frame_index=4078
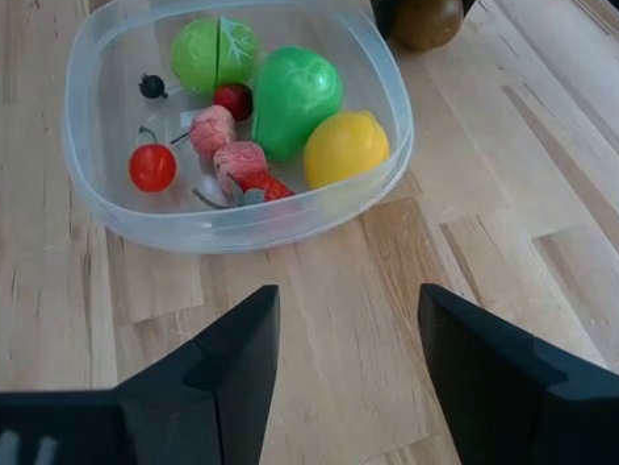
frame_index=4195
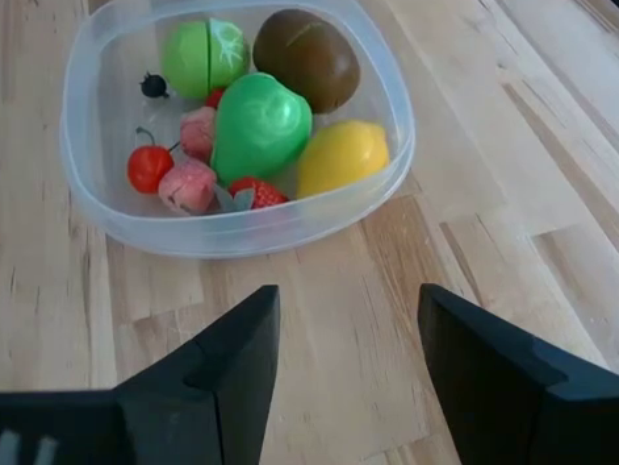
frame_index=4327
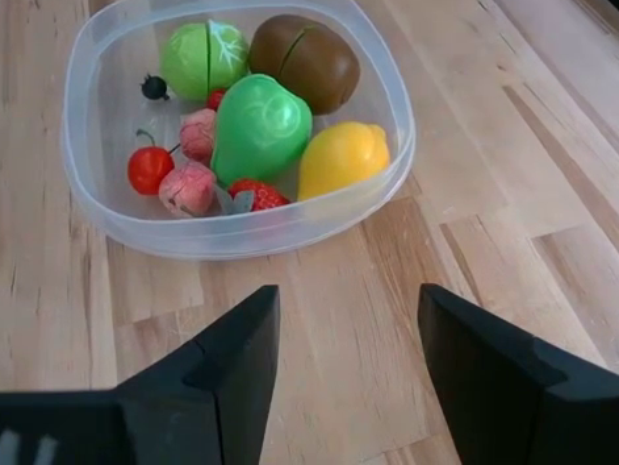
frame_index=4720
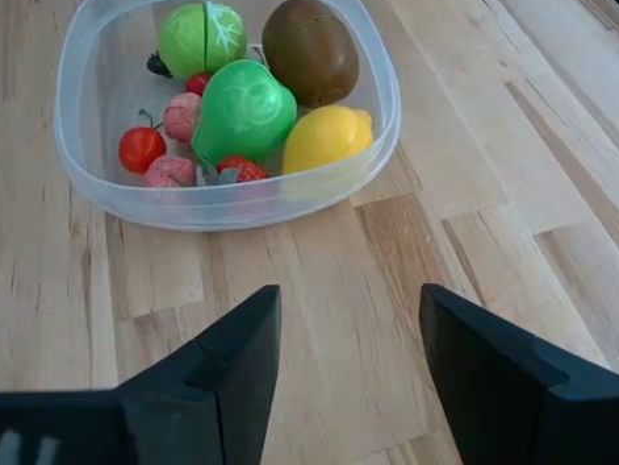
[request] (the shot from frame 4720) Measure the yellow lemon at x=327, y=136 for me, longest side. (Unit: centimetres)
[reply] Approx. 4 centimetres.
